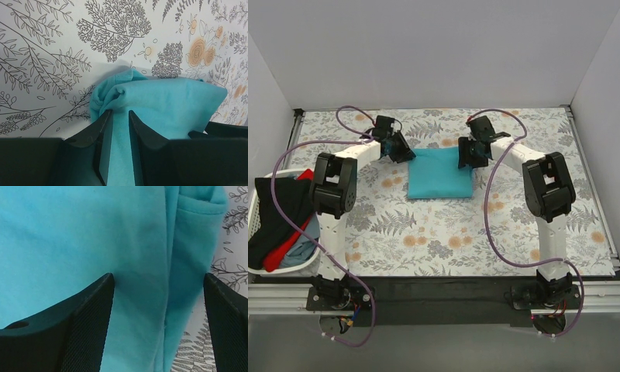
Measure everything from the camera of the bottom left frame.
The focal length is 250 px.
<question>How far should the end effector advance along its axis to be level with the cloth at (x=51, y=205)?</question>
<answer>27 millimeters.</answer>
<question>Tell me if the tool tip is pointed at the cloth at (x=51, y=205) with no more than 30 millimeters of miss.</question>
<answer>No.</answer>
